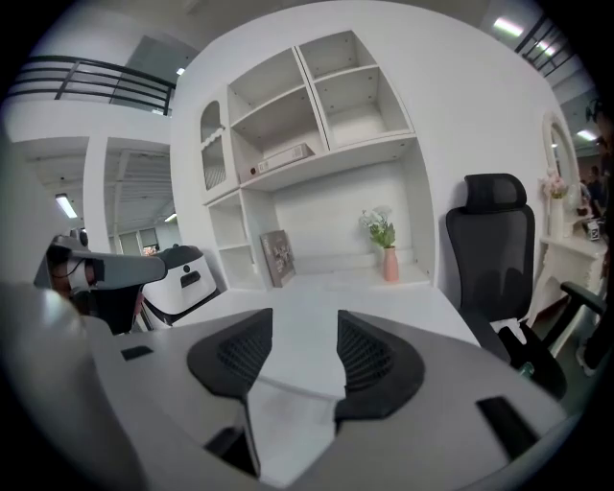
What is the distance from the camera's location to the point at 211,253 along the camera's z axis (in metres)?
1.194

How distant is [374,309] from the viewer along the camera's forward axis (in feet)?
1.341

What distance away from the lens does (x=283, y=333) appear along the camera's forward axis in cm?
39.0

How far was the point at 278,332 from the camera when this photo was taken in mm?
396

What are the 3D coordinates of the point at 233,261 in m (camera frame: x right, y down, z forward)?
(-0.450, 0.124, 0.839)

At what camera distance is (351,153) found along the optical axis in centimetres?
46.8

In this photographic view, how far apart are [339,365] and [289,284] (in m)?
0.519

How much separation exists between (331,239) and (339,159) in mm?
401

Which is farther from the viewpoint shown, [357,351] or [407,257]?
[407,257]

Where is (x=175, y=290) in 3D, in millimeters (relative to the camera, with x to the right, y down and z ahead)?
(-858, 319, 731)

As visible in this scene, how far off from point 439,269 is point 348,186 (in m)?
0.592

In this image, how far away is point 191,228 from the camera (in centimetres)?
126.4

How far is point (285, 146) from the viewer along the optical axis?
73.7cm

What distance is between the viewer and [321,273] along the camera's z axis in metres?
0.797

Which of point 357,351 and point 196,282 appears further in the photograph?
point 196,282

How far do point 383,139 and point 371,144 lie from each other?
4.1 cm

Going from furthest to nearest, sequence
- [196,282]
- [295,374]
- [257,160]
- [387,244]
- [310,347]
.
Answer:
[196,282] → [257,160] → [387,244] → [310,347] → [295,374]

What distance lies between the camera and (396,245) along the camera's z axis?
2.169ft

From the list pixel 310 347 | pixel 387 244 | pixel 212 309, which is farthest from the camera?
pixel 212 309

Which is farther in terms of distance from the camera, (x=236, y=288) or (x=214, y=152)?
(x=236, y=288)

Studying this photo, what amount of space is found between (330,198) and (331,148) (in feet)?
1.003

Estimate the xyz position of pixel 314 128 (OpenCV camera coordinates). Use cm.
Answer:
(4.0, -59.8, 66.2)

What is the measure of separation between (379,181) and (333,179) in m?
0.227
